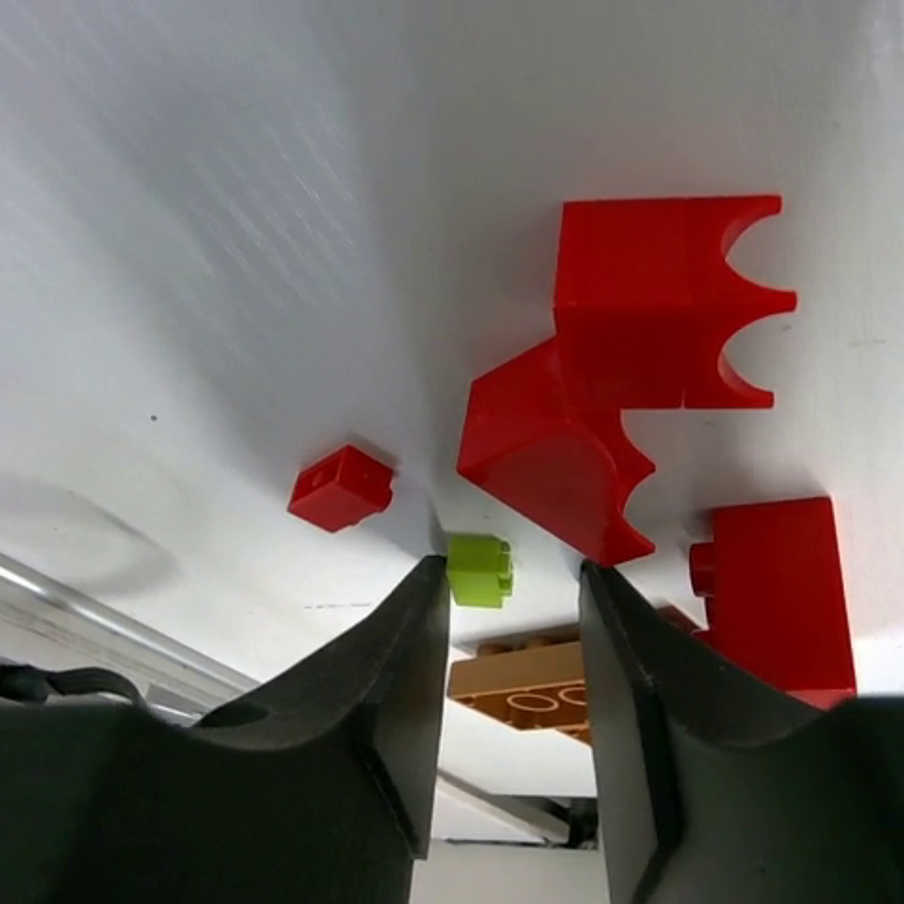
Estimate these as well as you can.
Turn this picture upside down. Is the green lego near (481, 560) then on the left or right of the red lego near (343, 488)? left
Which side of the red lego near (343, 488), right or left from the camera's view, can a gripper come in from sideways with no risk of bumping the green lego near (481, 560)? left
